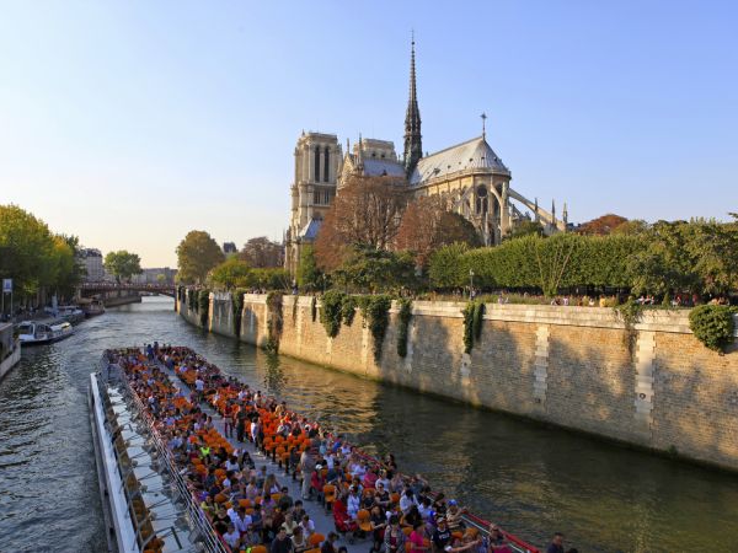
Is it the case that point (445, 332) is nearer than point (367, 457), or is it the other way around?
point (367, 457)

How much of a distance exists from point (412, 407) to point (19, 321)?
47.8m

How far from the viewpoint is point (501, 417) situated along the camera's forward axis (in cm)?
2674

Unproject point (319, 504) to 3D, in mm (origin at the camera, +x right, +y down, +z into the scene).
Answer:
(-1143, 5238, 14487)

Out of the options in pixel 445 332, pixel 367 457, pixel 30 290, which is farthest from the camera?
pixel 30 290

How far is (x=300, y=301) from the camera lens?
48.1 m

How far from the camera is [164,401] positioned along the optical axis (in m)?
22.7

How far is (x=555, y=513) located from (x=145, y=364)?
2339 cm

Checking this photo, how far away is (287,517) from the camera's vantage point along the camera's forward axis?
11401 mm

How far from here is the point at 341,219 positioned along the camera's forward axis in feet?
195

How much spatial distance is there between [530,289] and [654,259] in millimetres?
14772

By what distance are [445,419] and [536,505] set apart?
9637mm

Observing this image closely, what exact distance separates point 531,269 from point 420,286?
1108 centimetres

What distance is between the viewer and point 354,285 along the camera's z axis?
4656cm

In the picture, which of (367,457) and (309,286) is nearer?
(367,457)

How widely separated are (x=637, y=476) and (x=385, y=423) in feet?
33.5

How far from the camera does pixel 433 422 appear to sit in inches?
1030

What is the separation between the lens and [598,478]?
19.0 metres

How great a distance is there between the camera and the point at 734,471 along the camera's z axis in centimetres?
1835

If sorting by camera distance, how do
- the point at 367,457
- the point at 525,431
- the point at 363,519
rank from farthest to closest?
1. the point at 525,431
2. the point at 367,457
3. the point at 363,519

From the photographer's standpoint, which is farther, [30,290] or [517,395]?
[30,290]

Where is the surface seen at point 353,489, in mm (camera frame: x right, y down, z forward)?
(-320, 4453, 13165)

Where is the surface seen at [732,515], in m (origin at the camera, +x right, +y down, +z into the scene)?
(9.24, 6.08, 16.01)
